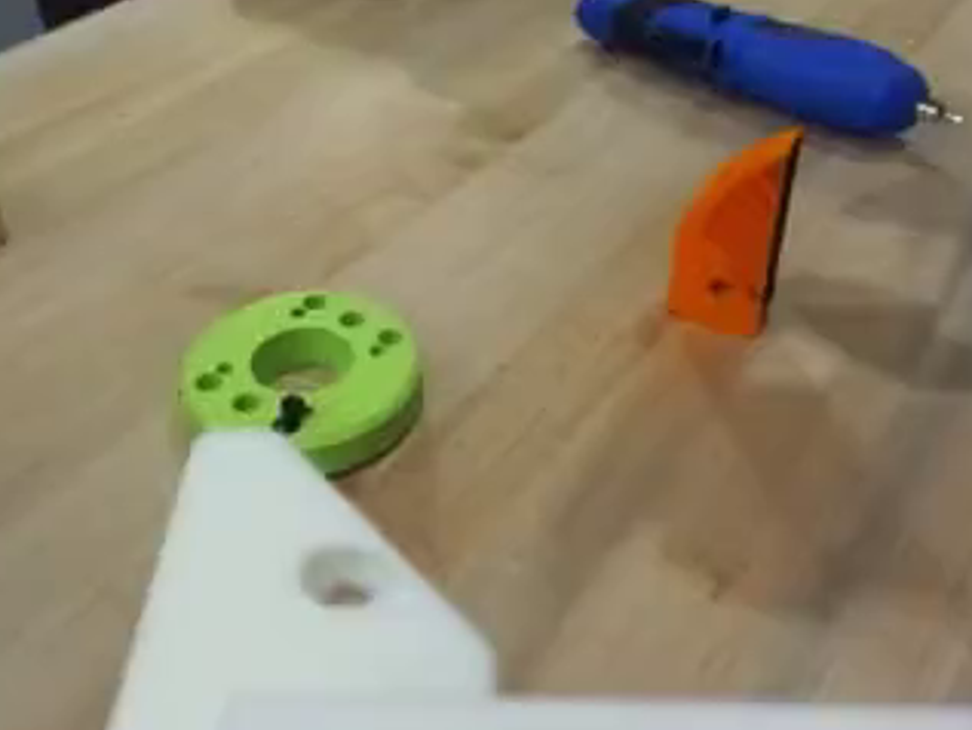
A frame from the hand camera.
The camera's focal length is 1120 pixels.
Measured from the camera, the closer of the screwdriver at [755, 53] and the holder at [228, 384] is the holder.
The real-world distance between the screwdriver at [755, 53] and the holder at [228, 384] is approximately 338 mm.
In reality, the screwdriver at [755, 53] is 44 mm wide.
The longest side of the screwdriver at [755, 53] is approximately 214 mm.
